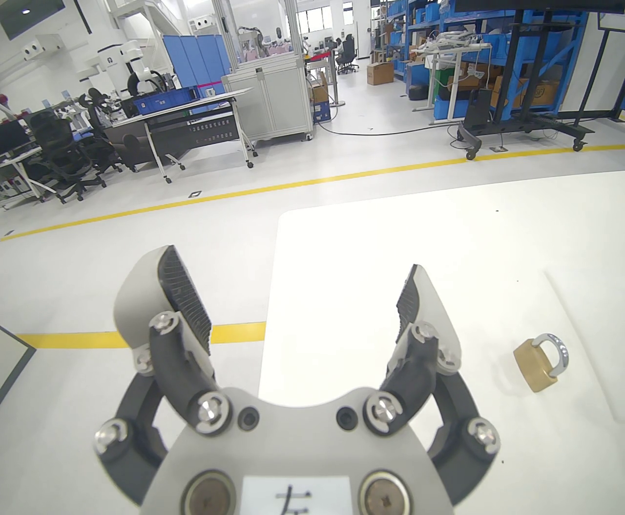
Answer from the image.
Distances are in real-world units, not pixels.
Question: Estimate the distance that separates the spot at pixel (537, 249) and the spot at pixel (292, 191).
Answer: 1695 millimeters or so.

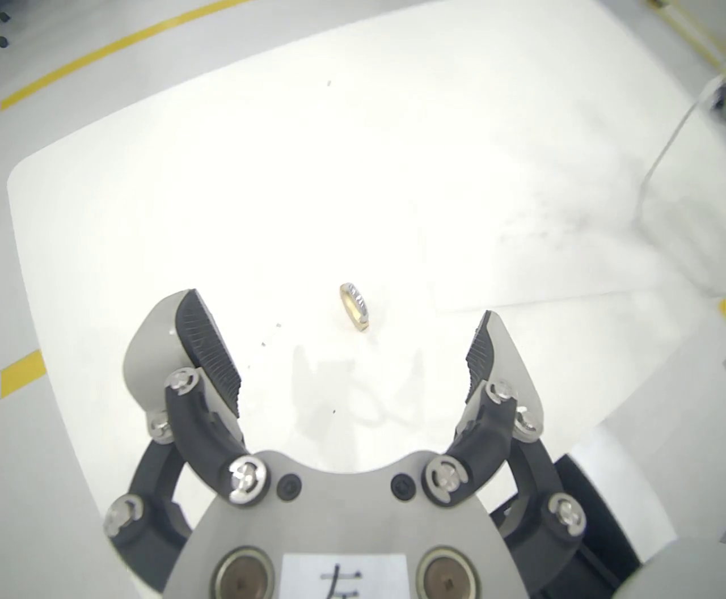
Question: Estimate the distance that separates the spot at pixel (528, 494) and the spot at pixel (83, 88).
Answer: 659 millimeters or so.

